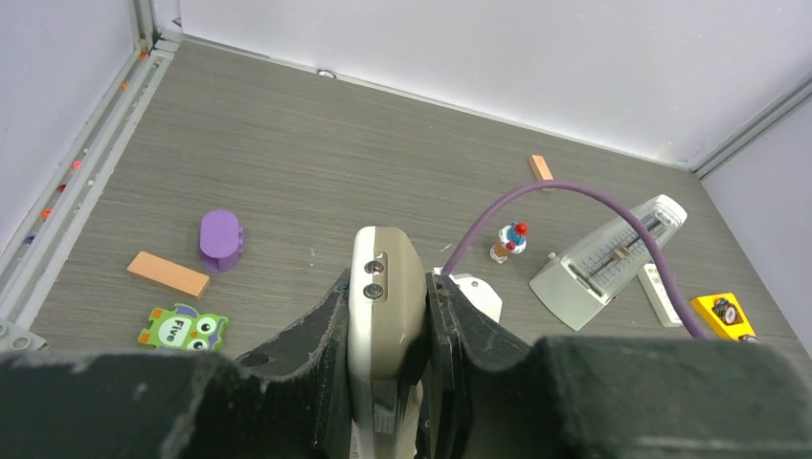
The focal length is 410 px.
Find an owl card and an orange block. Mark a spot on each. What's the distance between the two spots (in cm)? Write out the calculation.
Owl card: pixel (183, 328), depth ≈ 39.4 cm
Orange block: pixel (169, 273), depth ≈ 42.7 cm
Difference across the image ≈ 5.8 cm
Depth difference = 42.7 - 39.4 = 3.3 cm
Distance = sqrt(difference across the image^2 + depth difference^2) = sqrt(5.8^2 + 3.3^2) = 6.7 cm
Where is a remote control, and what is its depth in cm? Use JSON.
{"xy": [386, 256], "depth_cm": 11.5}
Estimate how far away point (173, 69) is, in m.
0.616
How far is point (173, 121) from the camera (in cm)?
55.8
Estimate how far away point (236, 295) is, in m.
0.449
